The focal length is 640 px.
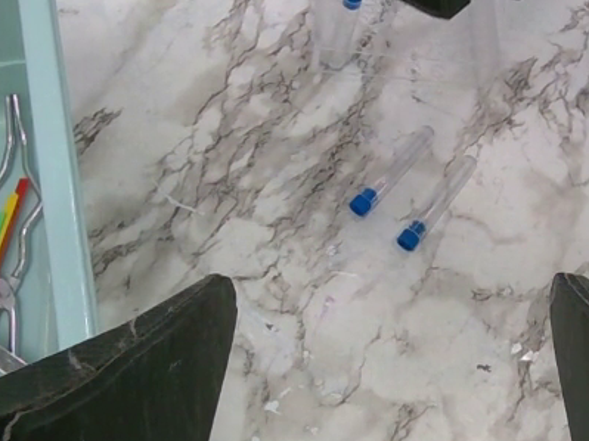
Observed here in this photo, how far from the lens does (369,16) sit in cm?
47.9

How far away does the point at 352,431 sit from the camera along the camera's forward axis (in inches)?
14.77

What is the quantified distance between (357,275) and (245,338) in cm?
7.8

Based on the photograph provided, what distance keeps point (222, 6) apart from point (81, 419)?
16.73 inches

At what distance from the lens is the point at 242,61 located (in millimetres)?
457

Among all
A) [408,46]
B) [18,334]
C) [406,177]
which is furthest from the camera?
[408,46]

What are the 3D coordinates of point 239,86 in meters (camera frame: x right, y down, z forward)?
(-0.035, -0.092, 0.450)

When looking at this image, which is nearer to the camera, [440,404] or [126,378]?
[126,378]

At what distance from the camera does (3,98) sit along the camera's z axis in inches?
16.37

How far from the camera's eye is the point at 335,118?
0.45 metres

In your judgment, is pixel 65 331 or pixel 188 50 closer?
pixel 65 331

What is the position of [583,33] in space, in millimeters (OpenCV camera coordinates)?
(238, -156, 491)

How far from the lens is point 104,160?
425mm

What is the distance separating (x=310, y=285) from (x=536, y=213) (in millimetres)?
168

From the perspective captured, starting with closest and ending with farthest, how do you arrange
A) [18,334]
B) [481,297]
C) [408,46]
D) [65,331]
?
[65,331] → [18,334] → [481,297] → [408,46]

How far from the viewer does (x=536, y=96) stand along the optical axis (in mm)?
466

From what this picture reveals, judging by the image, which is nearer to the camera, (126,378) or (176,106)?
(126,378)

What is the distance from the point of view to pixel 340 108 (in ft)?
1.48

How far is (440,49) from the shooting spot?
1.555 feet

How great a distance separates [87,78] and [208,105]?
0.08m

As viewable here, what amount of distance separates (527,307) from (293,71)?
0.23 m

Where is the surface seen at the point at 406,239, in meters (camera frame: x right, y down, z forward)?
(0.073, 0.012, 0.409)

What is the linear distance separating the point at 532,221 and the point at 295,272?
16.8 centimetres
